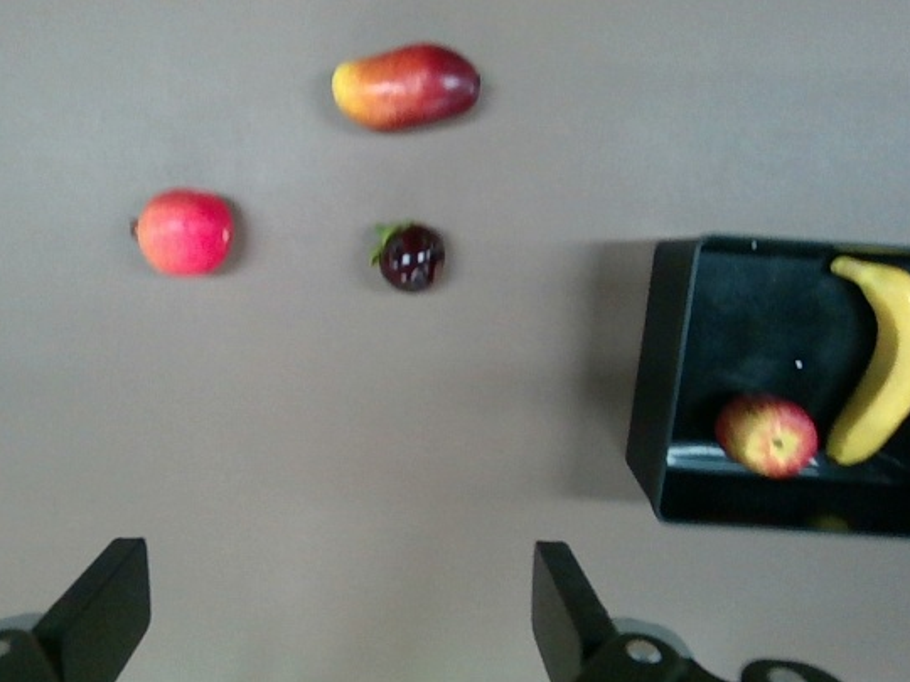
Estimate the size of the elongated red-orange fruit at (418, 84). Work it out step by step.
True size ≈ 11.8 cm
Edge pixels: (337, 104), (476, 70)
Size in pixels = √((476 − 337)² + (104 − 70)²) = 143 px
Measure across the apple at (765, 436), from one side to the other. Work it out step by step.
True size ≈ 6.8 cm
Edge pixels: (749, 469), (784, 400)
Size in pixels = √((784 − 749)² + (469 − 400)²) = 77 px
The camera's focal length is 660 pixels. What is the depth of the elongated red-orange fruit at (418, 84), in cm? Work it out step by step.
Distance = focal length × true size / size in pixels = 660 × 11.8 / 143 = 54.5 cm
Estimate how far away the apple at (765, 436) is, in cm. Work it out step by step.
Distance = focal length × true size / size in pixels = 660 × 6.8 / 77 = 58.3 cm
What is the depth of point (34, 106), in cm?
59.0
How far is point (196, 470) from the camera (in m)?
0.65
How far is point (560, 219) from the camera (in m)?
0.60
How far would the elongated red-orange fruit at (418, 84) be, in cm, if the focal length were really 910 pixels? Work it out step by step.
Distance = focal length × true size / size in pixels = 910 × 11.8 / 143 = 75.1 cm
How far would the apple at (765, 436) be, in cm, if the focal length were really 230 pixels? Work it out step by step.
Distance = focal length × true size / size in pixels = 230 × 6.8 / 77 = 20.3 cm
